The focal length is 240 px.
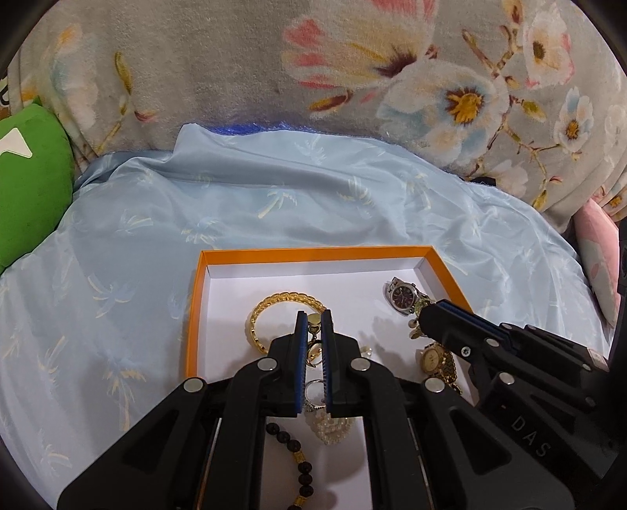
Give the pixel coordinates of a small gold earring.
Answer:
(312,320)

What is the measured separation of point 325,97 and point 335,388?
30.9 centimetres

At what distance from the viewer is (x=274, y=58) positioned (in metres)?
0.211

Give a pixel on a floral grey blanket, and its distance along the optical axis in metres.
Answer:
(313,59), 0.214 metres

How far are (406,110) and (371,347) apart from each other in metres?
0.303

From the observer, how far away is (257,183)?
0.251 metres

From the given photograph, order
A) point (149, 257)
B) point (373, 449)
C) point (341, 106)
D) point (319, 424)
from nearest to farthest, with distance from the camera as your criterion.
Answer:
point (373, 449) < point (319, 424) < point (149, 257) < point (341, 106)

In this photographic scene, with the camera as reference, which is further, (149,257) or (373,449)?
(149,257)

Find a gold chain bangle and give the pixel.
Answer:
(274,300)

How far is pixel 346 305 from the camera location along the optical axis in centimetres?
18.9

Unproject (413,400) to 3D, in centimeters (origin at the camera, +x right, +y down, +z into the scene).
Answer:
(3.2, 4.6, 6.2)

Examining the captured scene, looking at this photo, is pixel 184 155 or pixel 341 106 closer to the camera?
pixel 184 155

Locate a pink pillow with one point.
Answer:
(595, 258)

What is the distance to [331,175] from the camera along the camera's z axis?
243 mm

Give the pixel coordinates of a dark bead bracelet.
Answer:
(297, 455)

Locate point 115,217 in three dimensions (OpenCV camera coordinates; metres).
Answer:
(-0.223, -0.042, 0.201)

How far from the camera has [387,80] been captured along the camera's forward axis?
0.237 meters

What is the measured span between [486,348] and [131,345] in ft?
0.697

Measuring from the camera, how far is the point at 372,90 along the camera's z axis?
252 millimetres

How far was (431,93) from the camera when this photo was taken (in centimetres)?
24.4

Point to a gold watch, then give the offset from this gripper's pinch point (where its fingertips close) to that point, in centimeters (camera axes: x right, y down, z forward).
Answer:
(437, 359), offset (9.2, 4.2, 1.8)

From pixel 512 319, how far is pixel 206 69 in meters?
0.461

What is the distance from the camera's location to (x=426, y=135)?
30.1 cm
